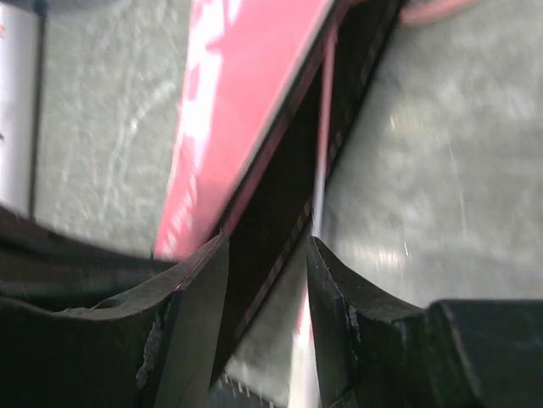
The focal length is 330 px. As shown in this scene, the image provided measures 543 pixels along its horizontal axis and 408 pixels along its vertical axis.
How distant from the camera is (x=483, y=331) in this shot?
3.2 centimetres

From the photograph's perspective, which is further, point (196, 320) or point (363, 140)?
point (363, 140)

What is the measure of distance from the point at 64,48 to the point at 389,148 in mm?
546

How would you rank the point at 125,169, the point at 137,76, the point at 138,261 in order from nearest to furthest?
the point at 138,261
the point at 137,76
the point at 125,169

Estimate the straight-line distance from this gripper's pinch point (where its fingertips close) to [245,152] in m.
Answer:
0.080

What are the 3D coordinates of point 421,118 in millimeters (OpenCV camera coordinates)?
(99, -58, 229)

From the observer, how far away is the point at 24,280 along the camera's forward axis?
0.508 ft

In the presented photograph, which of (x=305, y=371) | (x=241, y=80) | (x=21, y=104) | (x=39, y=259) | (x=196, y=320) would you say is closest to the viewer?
(x=196, y=320)

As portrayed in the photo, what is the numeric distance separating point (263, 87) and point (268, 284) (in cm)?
16.2

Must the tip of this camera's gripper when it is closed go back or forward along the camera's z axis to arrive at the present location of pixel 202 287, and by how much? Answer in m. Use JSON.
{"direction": "back", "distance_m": 0.046}

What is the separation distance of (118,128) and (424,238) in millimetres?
407

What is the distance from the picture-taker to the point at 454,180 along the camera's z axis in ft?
0.721

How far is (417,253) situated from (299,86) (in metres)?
0.143

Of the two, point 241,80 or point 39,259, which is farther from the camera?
point 241,80

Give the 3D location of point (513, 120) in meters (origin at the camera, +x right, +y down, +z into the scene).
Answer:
(0.142, -0.049, 0.198)

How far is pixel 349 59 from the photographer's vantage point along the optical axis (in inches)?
8.69

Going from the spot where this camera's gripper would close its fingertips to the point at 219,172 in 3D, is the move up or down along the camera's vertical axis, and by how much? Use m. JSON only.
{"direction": "up", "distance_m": 0.039}

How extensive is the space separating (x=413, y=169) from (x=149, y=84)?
32.5 centimetres

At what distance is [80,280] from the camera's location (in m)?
0.172

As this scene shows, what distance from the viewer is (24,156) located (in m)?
0.606

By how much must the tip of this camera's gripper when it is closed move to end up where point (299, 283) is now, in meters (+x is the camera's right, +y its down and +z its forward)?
(0.025, 0.054, 0.148)

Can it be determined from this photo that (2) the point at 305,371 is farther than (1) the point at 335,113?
Yes

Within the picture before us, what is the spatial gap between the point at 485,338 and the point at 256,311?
281 mm

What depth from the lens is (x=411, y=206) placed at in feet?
0.778

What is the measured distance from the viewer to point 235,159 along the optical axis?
0.217 metres

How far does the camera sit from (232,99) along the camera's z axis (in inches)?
8.85

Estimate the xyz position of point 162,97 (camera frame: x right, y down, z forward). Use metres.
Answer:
(-0.136, -0.123, 0.390)
